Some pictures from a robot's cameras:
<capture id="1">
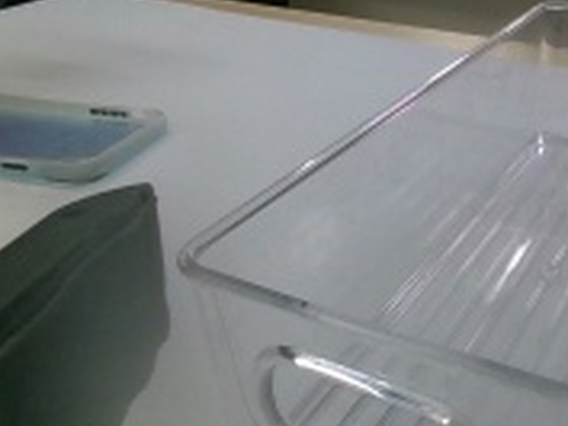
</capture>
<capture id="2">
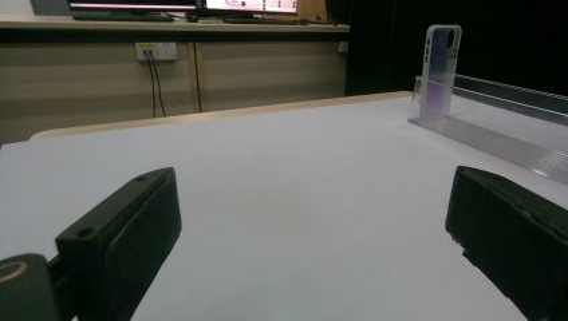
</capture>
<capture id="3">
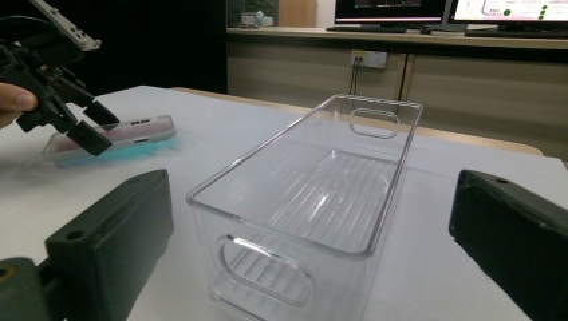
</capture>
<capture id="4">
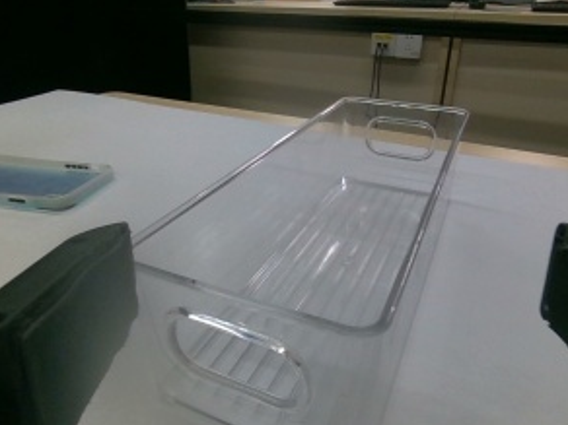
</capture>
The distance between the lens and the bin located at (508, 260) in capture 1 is 26.7 cm.
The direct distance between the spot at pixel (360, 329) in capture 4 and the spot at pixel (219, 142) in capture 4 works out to 37.4 cm.
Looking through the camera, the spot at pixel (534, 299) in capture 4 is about 23.2 cm away.
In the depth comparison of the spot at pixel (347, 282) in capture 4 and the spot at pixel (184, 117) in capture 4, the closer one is the spot at pixel (347, 282) in capture 4.
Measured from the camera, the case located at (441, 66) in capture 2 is 46.5 cm away.
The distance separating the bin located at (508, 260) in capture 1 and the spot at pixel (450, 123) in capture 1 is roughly 6.0 cm.
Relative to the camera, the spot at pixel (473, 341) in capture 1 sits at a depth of 23.4 cm.
